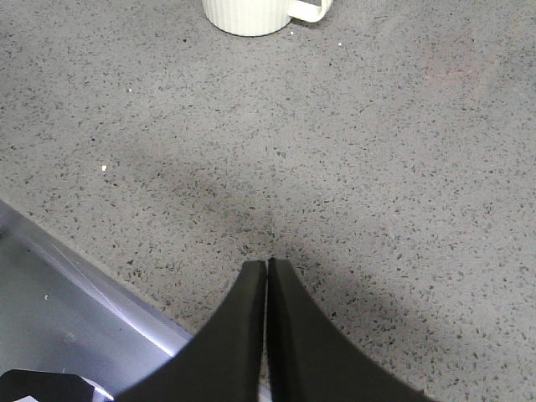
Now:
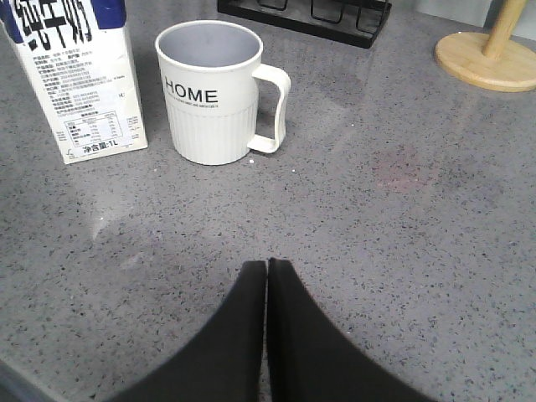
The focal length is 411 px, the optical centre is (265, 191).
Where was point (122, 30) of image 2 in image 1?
out of view
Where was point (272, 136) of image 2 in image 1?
[317, 3]
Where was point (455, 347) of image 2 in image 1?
[511, 234]
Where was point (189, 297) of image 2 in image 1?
[225, 174]
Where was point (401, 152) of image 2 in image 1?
[466, 26]
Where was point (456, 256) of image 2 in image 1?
[521, 142]
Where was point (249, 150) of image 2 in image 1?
[291, 19]
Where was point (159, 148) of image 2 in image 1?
[188, 16]
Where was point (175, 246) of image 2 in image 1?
[209, 122]
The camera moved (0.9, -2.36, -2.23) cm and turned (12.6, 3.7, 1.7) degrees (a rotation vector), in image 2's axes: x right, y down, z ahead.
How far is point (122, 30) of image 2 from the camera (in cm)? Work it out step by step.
Same point in image 1: out of view, so can't triangulate
Estimated depth ≈ 30.3 cm
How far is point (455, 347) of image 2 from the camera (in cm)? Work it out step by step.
Same point in image 1: (511, 234)
Lens distortion: small
Corrected for the turn = (511, 234) rotated by (-12.6, -3.7, -1.7) degrees = (489, 319)
Disparity in x = 489 − 455 = 34 px
Pixels from centre = 489 − 265 = 224 px
Depth = (focal length × move right − pixels from centre × move ahead) ÷ disparity = (411 × 0.9 − 224 × (-2.23)) ÷ 34 = (369.9 − (-499.52)) ÷ 34 = 869.42 ÷ 34 = 25.6 cm
